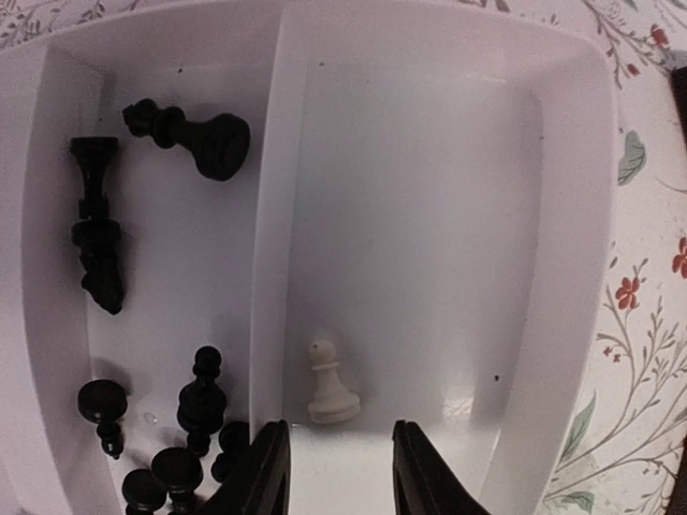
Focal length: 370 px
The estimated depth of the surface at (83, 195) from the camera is 10.5 centimetres.
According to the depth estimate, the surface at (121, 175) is 10.9 centimetres from the camera.
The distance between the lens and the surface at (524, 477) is 9.6 centimetres.
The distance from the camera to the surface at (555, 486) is 11.2 centimetres.
